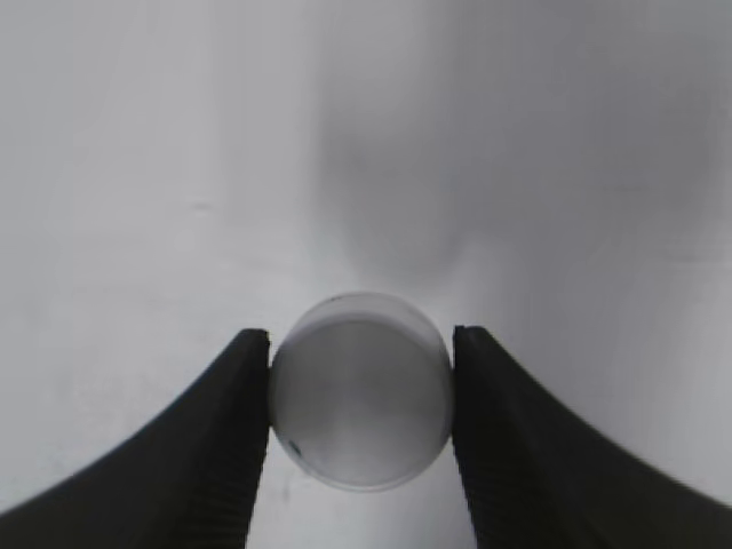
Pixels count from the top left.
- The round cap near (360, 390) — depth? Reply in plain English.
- The depth is 112 mm.
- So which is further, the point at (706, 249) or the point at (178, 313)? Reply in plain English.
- I'd go with the point at (178, 313).
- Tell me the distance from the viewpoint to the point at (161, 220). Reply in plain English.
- I'd estimate 172 mm.
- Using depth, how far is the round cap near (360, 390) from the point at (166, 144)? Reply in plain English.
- Around 100 mm, point to point.
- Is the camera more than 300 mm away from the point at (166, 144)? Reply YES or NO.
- NO
